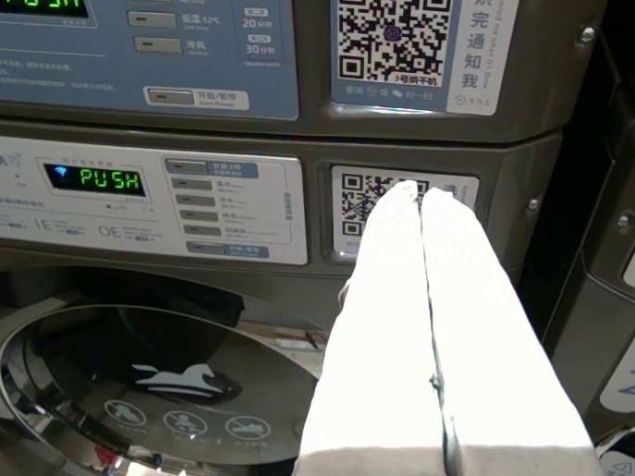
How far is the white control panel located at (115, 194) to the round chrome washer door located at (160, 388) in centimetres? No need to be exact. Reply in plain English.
Just about 33 centimeters.

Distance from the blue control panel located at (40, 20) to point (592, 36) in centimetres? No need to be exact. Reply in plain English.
Best guess: 33 centimeters.

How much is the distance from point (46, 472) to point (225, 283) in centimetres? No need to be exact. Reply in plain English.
roughly 62 centimeters

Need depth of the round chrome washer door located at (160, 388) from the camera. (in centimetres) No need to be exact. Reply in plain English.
That's 71 centimeters.

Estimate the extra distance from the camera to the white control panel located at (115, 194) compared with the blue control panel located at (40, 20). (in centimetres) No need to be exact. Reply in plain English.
Around 10 centimeters deeper.

